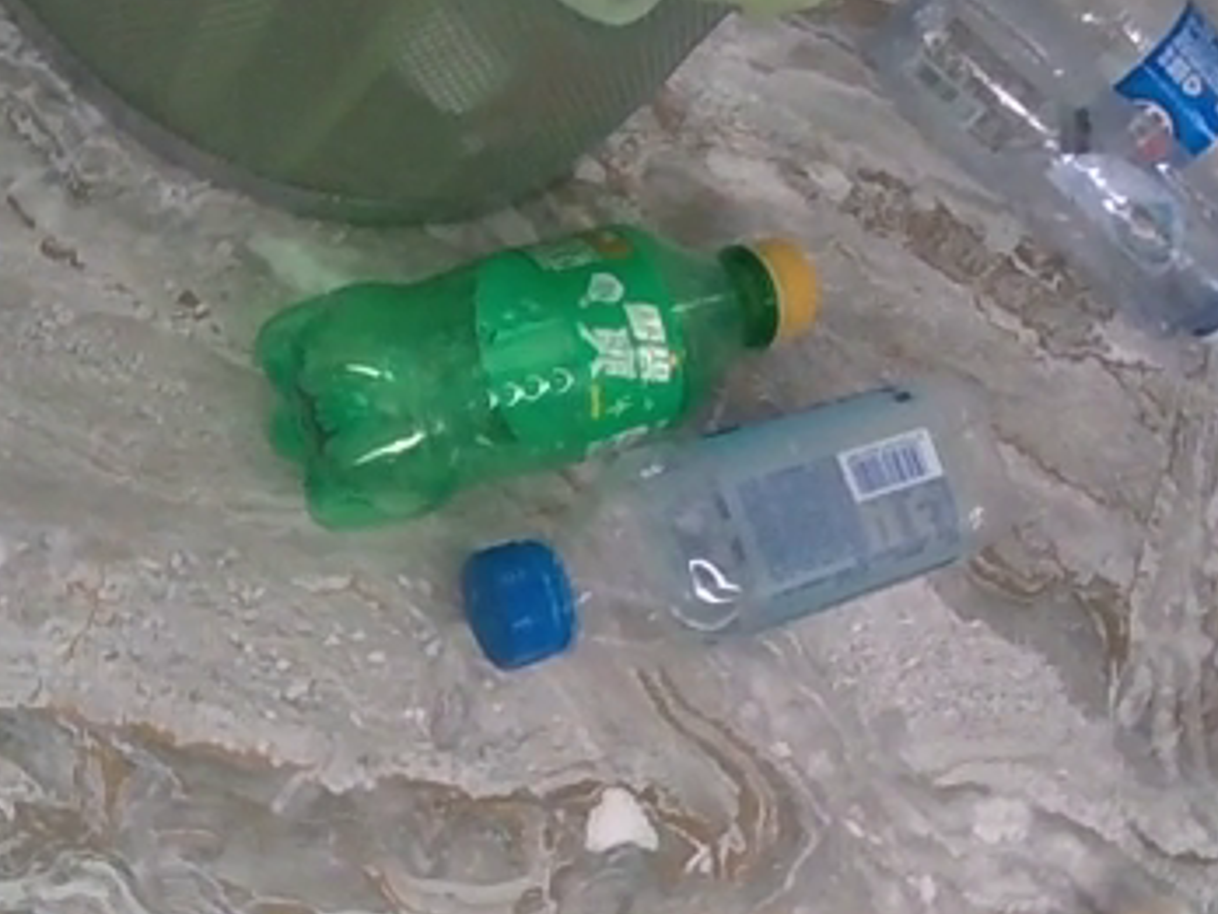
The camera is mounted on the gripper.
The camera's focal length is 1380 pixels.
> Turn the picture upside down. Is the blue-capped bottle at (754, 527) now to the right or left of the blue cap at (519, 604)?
Left.
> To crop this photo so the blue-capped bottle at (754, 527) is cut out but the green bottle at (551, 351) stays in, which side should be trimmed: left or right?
Right.
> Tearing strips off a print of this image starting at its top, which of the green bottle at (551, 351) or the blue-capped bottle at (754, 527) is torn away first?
The green bottle.
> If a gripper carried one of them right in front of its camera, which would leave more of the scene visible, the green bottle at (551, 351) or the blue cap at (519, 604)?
The blue cap.
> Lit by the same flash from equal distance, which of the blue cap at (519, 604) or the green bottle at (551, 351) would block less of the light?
The blue cap.
